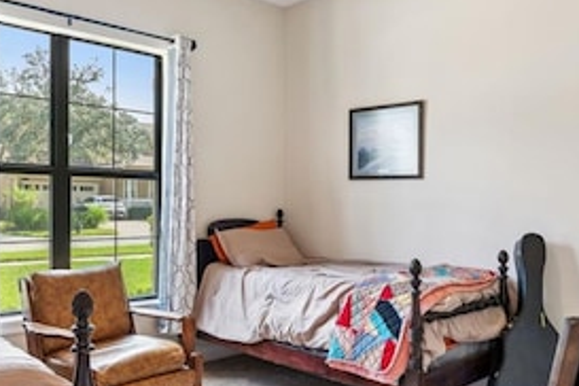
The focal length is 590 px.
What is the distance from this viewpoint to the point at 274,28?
522 centimetres

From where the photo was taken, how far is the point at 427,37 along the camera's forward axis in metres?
4.28

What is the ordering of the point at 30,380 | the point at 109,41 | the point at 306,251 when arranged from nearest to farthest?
the point at 30,380
the point at 109,41
the point at 306,251

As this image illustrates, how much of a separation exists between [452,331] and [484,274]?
0.59 m

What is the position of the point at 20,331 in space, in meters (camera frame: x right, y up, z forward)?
(-1.67, -0.87, 3.59)

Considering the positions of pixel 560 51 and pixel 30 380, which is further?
pixel 560 51

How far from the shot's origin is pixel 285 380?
413cm

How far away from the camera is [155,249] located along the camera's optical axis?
4.45 meters

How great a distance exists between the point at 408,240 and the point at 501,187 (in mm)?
792

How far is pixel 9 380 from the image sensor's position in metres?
1.63

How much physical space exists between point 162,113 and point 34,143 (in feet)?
3.39

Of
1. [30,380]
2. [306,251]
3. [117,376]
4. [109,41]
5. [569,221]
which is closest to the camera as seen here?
[30,380]

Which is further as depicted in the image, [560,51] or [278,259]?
[278,259]

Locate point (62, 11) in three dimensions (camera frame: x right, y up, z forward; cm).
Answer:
(-148, 116, 387)

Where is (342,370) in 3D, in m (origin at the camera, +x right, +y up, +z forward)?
(0.29, -0.99, 3.25)

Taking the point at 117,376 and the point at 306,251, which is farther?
the point at 306,251

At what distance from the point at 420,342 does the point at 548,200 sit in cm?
130

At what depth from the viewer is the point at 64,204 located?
3921 millimetres

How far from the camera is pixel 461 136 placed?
4060 millimetres

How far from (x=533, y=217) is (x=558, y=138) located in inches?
19.3

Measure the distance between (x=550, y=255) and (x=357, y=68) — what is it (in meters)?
2.04

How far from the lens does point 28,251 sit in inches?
149

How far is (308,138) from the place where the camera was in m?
5.04
